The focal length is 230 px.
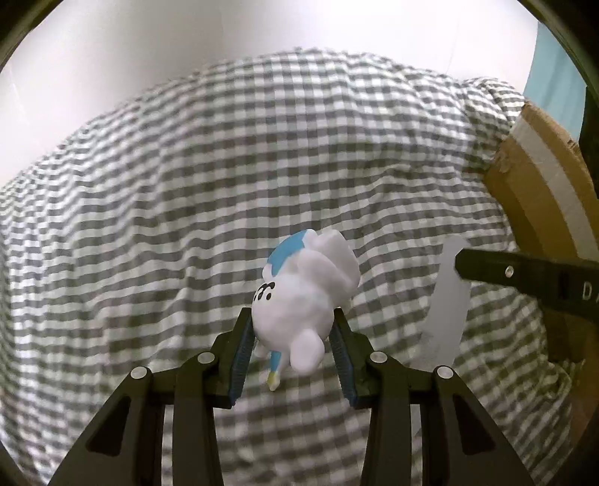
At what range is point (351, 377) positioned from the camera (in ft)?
0.232

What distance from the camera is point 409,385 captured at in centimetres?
6.3

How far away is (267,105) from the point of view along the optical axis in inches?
7.15

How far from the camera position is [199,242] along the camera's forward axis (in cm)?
18.0

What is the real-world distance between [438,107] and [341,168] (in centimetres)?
15.8

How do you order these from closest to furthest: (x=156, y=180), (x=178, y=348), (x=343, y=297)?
(x=343, y=297) < (x=178, y=348) < (x=156, y=180)

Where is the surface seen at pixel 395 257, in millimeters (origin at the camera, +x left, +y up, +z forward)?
(-84, -3, 176)

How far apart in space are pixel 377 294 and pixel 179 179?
19.1 cm

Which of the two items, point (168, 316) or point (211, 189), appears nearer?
point (168, 316)

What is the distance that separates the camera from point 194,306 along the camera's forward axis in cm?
15.5

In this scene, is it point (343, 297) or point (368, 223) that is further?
point (368, 223)

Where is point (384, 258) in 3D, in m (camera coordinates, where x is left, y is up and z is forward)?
(-0.074, -0.004, 0.176)

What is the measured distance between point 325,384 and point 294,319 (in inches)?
3.05

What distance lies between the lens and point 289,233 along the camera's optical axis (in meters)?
0.188

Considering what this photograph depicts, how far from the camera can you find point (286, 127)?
0.618 feet

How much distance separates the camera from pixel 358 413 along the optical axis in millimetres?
121

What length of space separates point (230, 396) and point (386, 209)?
0.189 metres

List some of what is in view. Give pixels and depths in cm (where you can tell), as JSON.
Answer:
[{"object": "white toy", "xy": [300, 299], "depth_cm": 9.3}, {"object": "clear plastic strip", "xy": [447, 310]}, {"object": "cardboard box", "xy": [539, 194]}]
